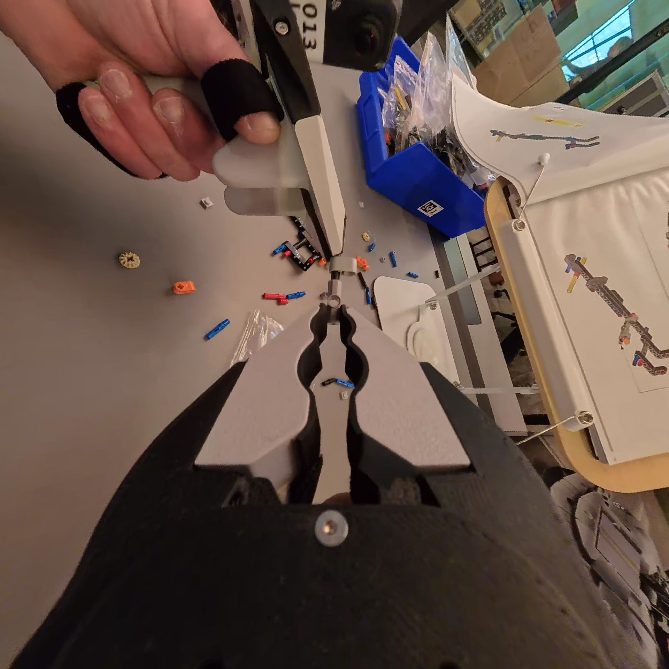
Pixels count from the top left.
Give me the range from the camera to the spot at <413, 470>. 6.3 centimeters
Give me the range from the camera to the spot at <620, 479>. 25.6 centimeters
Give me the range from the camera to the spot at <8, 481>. 15.2 centimeters
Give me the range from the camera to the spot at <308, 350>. 10.1 centimeters
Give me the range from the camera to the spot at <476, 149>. 35.6 centimeters
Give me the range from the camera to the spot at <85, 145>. 21.7 centimeters
